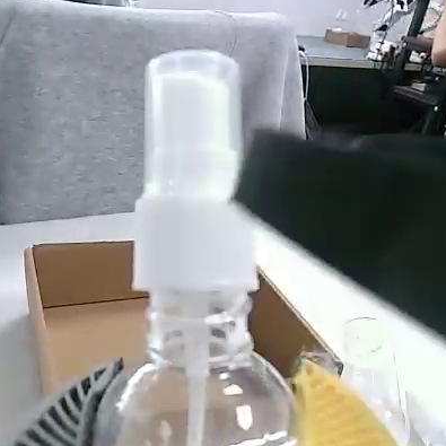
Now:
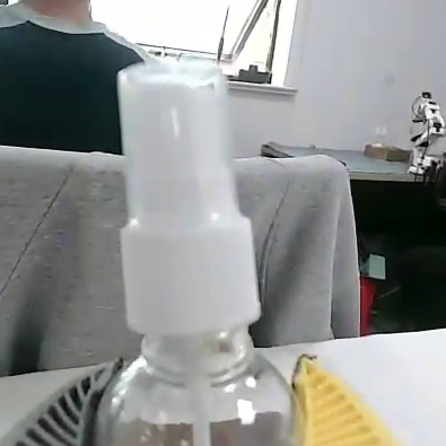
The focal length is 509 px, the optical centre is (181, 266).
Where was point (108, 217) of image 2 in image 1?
[57, 64]
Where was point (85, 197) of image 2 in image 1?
[31, 41]
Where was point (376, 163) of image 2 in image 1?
[336, 49]
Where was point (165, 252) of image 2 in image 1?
moved
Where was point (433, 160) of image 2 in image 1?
[391, 45]
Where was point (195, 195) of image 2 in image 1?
moved
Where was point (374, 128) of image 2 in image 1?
[335, 12]
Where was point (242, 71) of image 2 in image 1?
out of view
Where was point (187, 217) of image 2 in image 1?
moved
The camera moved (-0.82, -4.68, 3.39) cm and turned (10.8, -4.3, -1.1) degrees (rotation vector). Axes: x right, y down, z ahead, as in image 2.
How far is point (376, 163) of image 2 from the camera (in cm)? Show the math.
Match in image 1: (336, 49)
Lens distortion: small
Corrected for the turn = (336, 49) rotated by (-10.8, 4.3, 1.1) degrees = (371, 154)
Shift in y = 154 - 163 = -9 px, too small to triangulate
Depth ≈ 235.8 cm
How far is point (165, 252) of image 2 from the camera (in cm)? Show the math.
Match in image 1: it moved, so can't triangulate
Depth ≈ 9.2 cm
